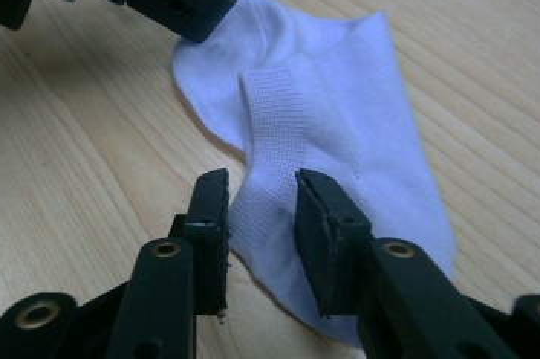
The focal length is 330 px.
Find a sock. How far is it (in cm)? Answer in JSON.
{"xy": [312, 110], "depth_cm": 11.2}
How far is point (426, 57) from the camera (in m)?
0.147
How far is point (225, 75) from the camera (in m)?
0.136
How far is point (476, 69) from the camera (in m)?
0.142
